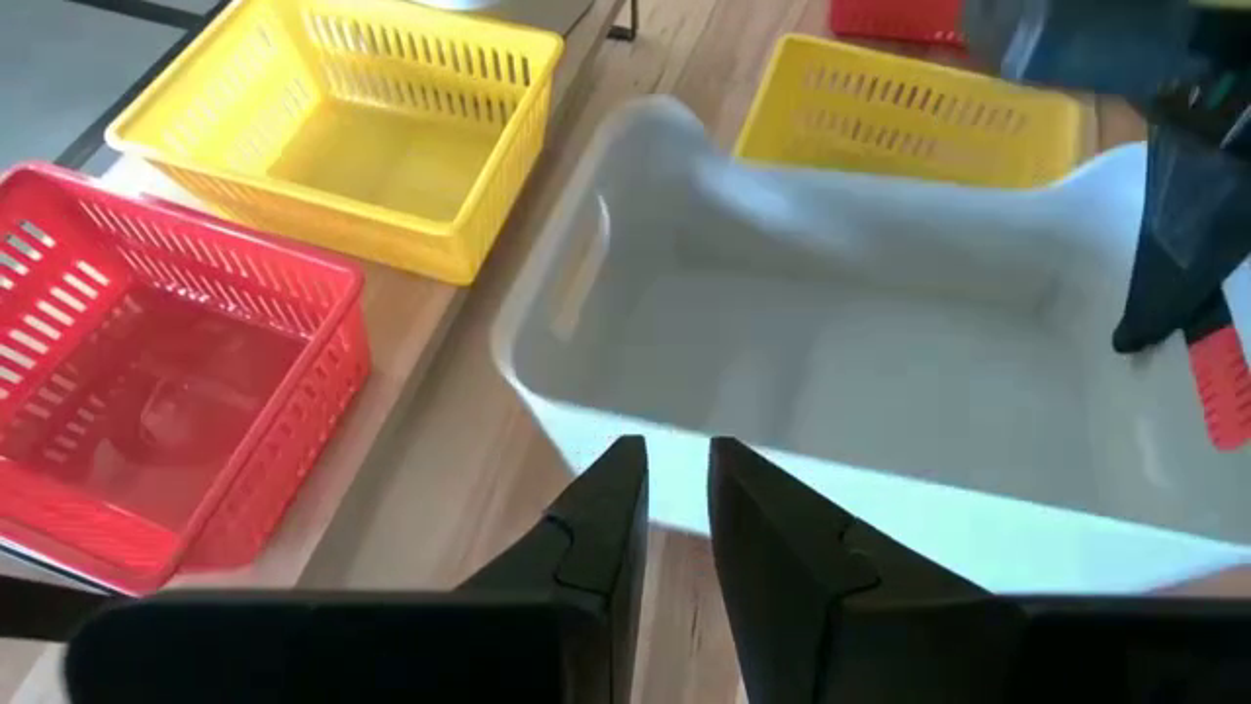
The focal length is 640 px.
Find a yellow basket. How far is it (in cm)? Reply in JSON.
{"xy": [857, 108], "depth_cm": 35.6}
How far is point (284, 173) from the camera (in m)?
0.35
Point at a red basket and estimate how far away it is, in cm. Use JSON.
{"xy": [184, 351], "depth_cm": 30.0}
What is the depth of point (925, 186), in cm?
27.7
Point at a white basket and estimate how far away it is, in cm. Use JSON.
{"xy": [853, 319], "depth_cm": 32.0}
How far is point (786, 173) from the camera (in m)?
0.29
